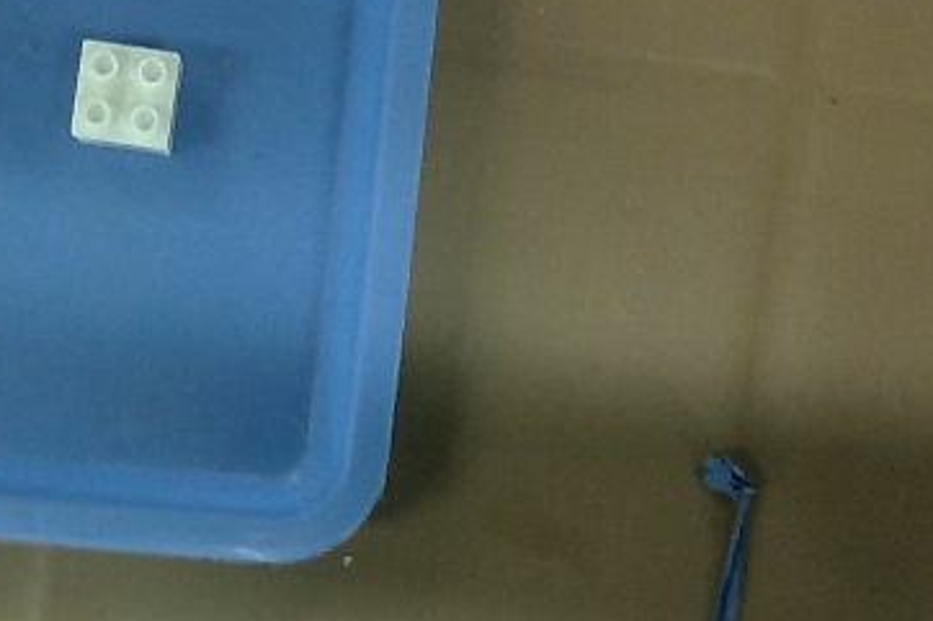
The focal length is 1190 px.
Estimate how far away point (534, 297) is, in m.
0.425
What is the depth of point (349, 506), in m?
0.395
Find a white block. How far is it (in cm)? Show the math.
Location: (127, 83)
Endpoints: (119, 145), (133, 48)
Size in pixels = sqrt((133 - 119)^2 + (145 - 48)^2) = 98 px
Actual size: about 3.2 cm
Distance = focal length * actual size / size in pixels = 1190 * 3.2 / 98 = 38.9 cm
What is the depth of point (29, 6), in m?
0.410
